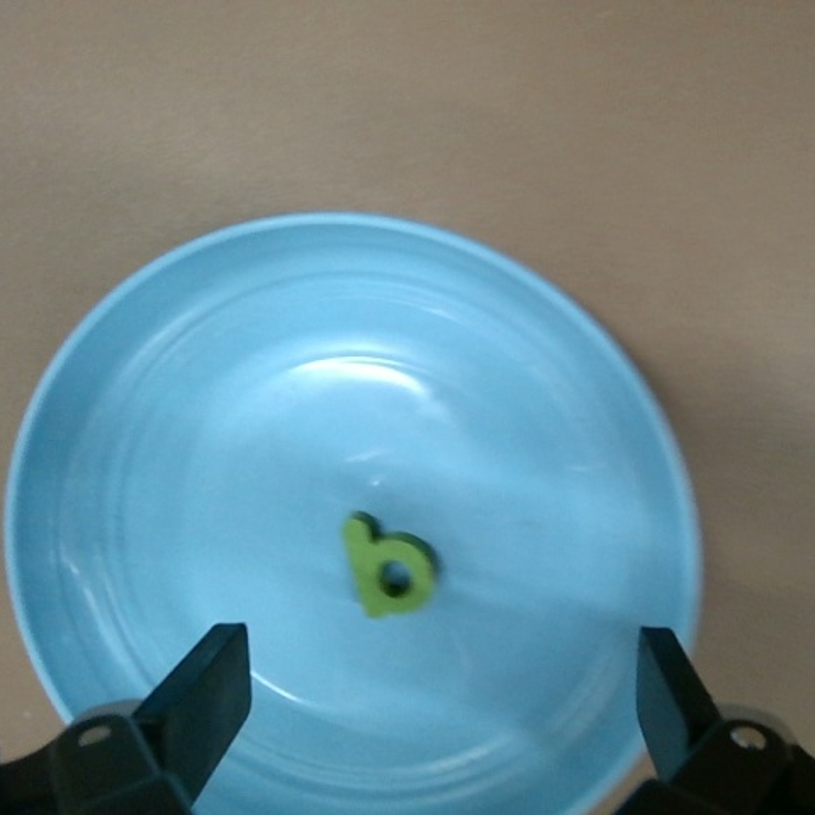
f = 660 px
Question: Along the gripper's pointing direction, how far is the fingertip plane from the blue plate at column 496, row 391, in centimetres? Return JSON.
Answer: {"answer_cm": 3.1}

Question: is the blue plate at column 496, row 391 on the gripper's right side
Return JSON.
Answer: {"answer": true}

